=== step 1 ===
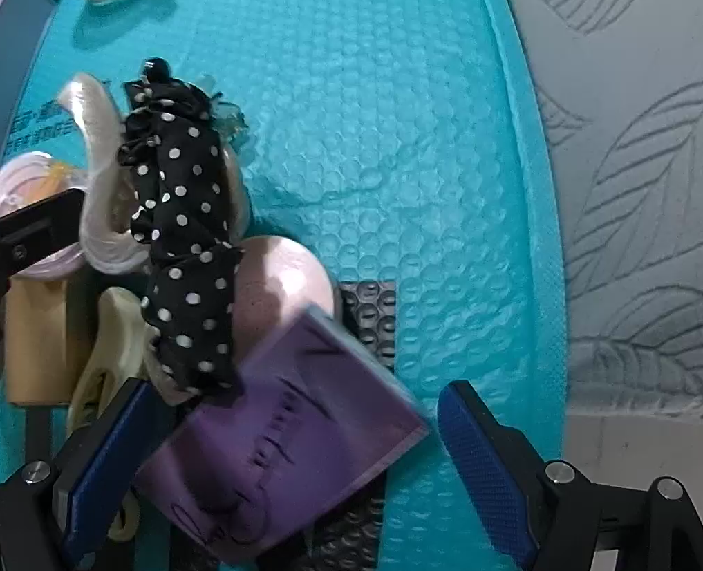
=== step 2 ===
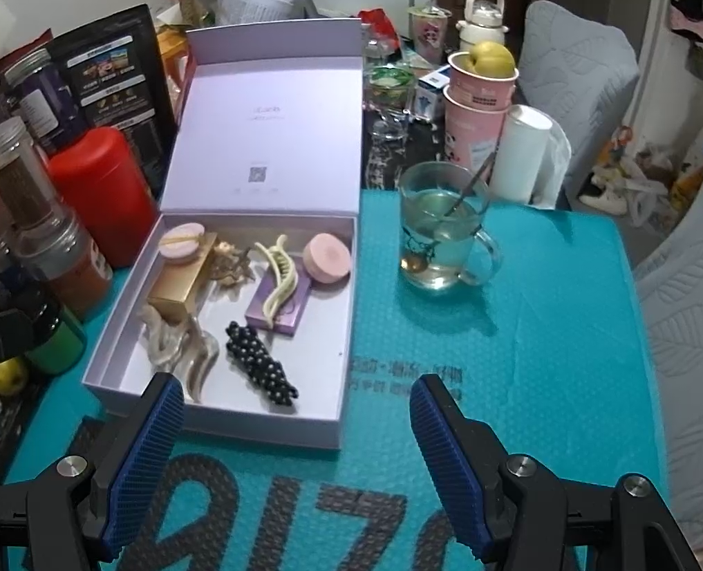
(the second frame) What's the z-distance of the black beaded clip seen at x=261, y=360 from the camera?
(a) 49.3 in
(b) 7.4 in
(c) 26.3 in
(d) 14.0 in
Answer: d
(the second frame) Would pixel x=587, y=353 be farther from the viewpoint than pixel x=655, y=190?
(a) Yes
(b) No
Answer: b
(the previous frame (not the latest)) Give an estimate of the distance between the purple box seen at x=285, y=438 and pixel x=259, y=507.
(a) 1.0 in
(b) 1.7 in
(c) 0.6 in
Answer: a
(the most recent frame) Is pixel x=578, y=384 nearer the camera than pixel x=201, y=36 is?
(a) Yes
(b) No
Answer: a
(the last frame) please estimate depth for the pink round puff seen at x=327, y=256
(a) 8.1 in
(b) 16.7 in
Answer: b
